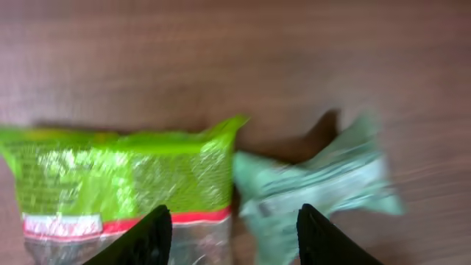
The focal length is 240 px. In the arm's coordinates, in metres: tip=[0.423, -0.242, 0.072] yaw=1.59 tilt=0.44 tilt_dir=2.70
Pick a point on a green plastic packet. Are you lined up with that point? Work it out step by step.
Green plastic packet: pixel (110, 177)
Spot straight below the gripper: (217, 182)
Offset right in the image ≈ -0.060 m
Offset up in the image ≈ 0.005 m
Image right, in the arm's axes = (cos(yaw), sin(yaw)) = (cos(1.59), sin(1.59)) = (-0.019, 1.000)
Image up, in the arm's axes = (-sin(yaw), cos(yaw)) = (-1.000, -0.019)
Move = offset right × image right + offset up × image up = -0.060 × (-0.019, 1.000) + 0.005 × (-1.000, -0.019) = (-0.004, -0.060) m
Goal = tip + move = (0.423, -0.242) + (-0.004, -0.060) = (0.419, -0.302) m
Length of the move = √((-0.004)² + (-0.060)²) = 0.060 m
Lined up (within 0.02 m)? 0.060 ≥ 0.02, so no
